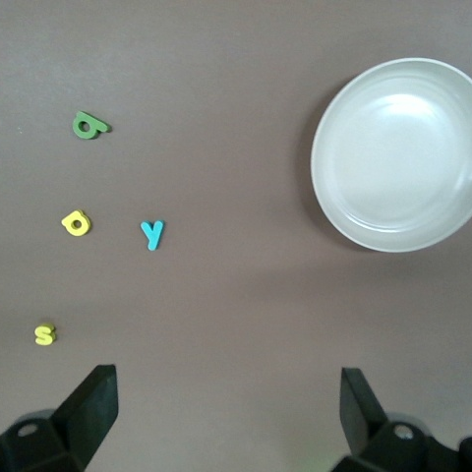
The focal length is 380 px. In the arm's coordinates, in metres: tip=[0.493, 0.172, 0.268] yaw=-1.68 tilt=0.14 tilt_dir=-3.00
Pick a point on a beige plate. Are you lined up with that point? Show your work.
Beige plate: at (405, 155)
Spot straight below the gripper: (236, 230)
Gap right in the image ~ 0.186 m
Gap up in the image ~ 0.081 m
Image right, in the arm's axes = (cos(yaw), sin(yaw)) = (cos(-1.68), sin(-1.68)) = (-0.109, -0.994)
Image up, in the arm's axes = (-sin(yaw), cos(yaw)) = (0.994, -0.109)
Move = gap right * image right + gap up * image up = 0.186 * (-0.109, -0.994) + 0.081 * (0.994, -0.109) = (0.060, -0.194) m
Target = tip + move = (0.493, 0.172) + (0.060, -0.194) = (0.553, -0.022) m
Length of the move = sqrt(0.060**2 + (-0.194)**2) = 0.203 m
Lined up (within 0.02 m)? 0.203 >= 0.02, so no
